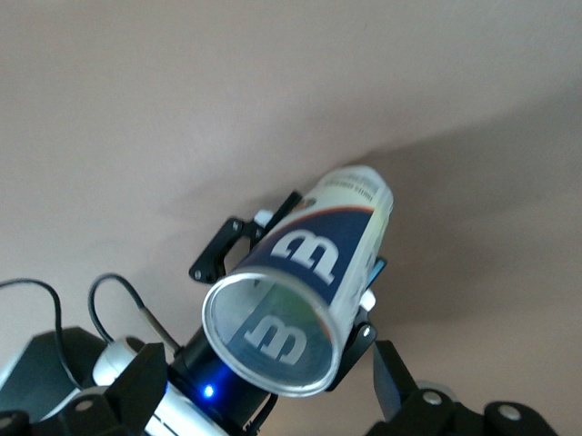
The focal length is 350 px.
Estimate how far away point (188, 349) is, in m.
0.228
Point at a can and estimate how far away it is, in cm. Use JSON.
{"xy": [277, 317], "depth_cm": 20.8}
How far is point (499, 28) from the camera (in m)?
0.255
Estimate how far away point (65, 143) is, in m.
0.464
